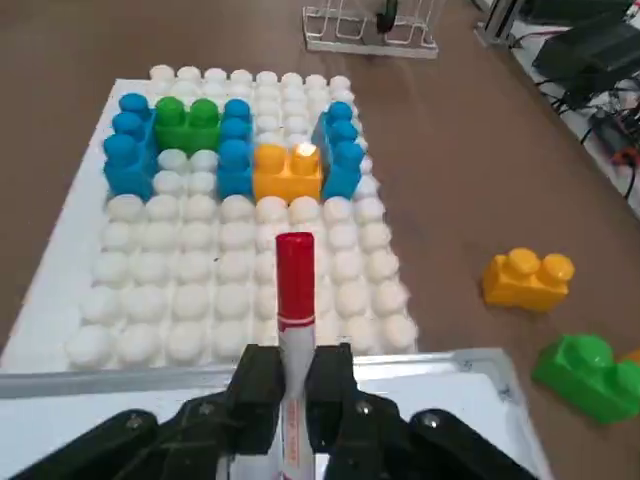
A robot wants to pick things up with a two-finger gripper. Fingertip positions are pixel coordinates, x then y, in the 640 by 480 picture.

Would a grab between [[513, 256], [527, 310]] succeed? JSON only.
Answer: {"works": true}

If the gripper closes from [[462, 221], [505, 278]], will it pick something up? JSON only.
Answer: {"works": false, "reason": "finger_hits_object"}

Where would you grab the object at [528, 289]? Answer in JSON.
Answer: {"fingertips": [[500, 248], [551, 322]]}

